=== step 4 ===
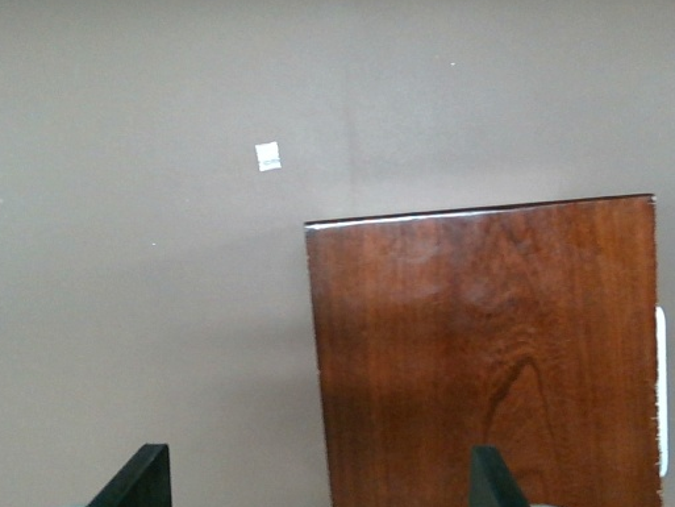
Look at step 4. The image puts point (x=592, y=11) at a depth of 55.0 cm.
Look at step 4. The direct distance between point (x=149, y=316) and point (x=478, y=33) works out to 49.0 cm.
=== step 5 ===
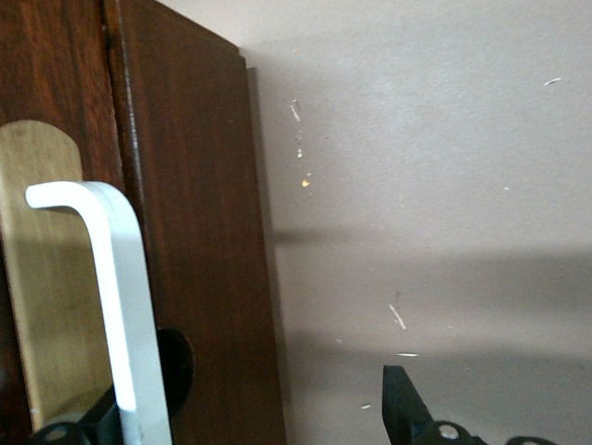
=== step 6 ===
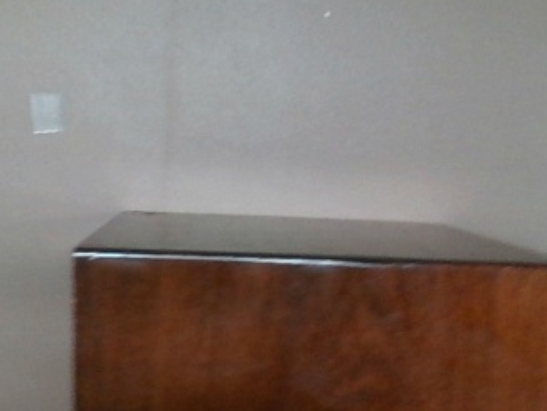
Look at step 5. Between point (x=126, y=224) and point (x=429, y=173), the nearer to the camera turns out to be point (x=126, y=224).
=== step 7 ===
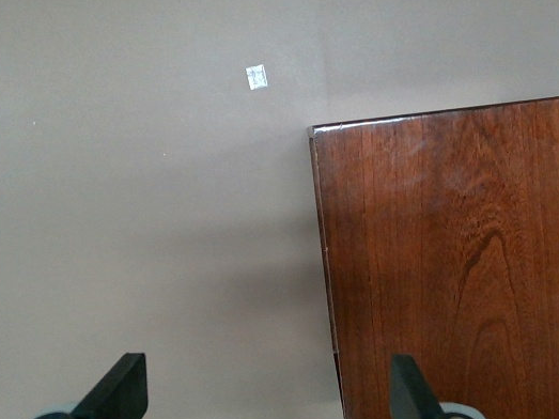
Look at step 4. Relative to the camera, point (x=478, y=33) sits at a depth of 55.7 cm.
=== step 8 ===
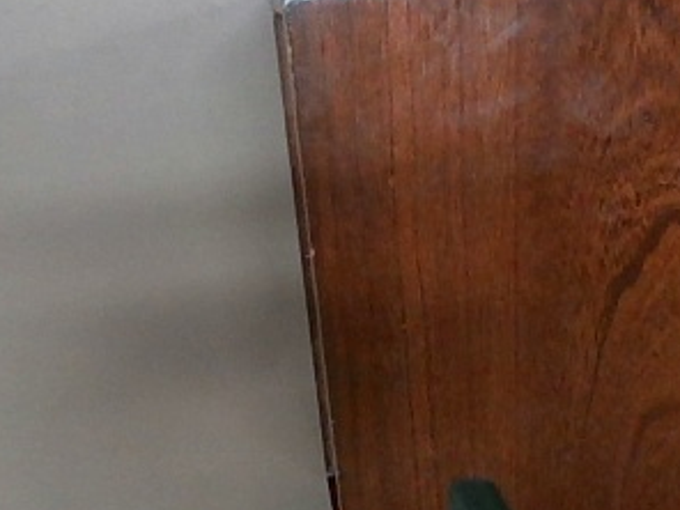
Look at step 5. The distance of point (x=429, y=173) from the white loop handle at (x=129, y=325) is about 17.2 cm.
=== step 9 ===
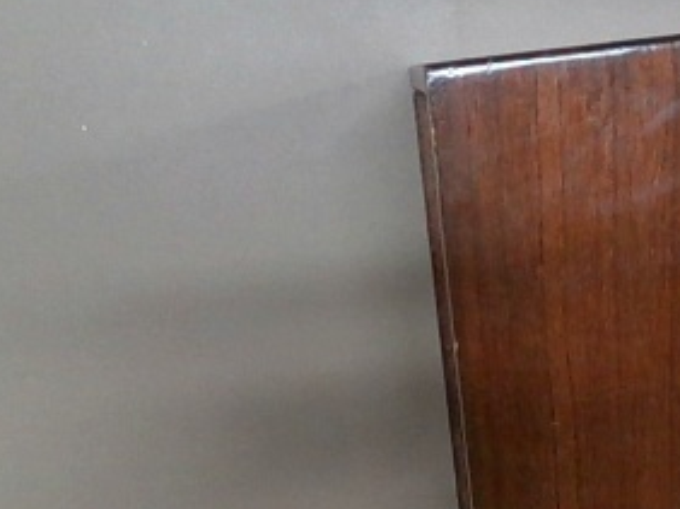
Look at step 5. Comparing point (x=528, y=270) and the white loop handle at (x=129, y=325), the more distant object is point (x=528, y=270).
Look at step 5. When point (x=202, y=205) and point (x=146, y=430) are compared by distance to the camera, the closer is point (x=146, y=430).
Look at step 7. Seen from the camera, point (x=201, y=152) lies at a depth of 57.6 cm.
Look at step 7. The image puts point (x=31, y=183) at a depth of 59.1 cm.
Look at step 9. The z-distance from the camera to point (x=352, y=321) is 59.1 cm.
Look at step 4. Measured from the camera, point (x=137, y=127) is 58.1 cm away.
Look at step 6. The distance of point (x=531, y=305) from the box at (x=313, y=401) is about 12.0 cm.
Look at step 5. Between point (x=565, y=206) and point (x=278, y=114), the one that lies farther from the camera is point (x=278, y=114).
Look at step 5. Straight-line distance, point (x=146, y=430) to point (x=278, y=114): 19.1 cm.
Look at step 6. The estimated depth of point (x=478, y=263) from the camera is 33.4 cm.
